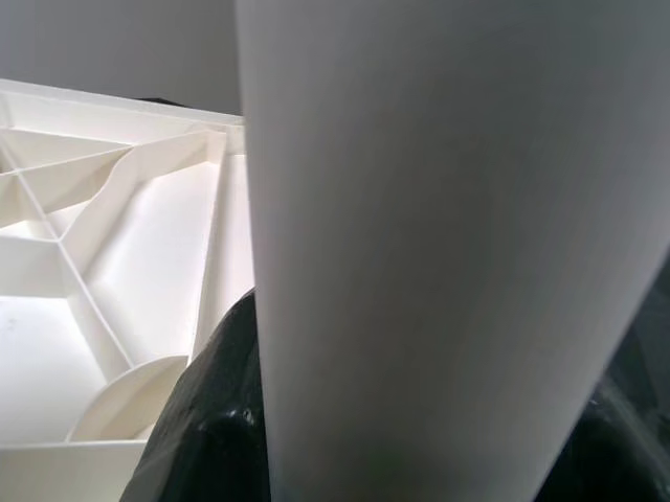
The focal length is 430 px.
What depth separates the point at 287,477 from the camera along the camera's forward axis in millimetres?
62

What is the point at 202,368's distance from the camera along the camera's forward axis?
0.064 meters

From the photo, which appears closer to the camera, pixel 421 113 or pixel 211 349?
pixel 421 113

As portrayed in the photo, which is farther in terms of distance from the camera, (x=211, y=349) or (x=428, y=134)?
(x=211, y=349)

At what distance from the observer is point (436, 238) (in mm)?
49

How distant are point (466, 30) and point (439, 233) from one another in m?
0.021

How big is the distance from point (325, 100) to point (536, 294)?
0.034m

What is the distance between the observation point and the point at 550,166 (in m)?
0.045

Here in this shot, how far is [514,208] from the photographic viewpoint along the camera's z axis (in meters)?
0.047

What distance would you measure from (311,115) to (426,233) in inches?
0.74

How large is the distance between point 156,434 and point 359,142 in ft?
0.162

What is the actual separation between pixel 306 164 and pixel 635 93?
0.116 feet

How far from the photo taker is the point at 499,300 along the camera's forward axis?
0.169 feet

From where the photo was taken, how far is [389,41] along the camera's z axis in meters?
0.042

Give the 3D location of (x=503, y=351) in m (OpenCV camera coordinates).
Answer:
(0.022, 0.014, 0.055)

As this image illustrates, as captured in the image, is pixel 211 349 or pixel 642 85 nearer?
pixel 642 85

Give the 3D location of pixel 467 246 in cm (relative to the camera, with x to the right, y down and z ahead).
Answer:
(1.5, 0.0, 4.9)

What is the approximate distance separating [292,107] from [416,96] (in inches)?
0.56

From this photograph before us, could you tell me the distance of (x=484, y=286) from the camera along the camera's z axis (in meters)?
0.051

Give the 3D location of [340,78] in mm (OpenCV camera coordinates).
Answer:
(1, -18, 45)

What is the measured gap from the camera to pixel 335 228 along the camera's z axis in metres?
0.051
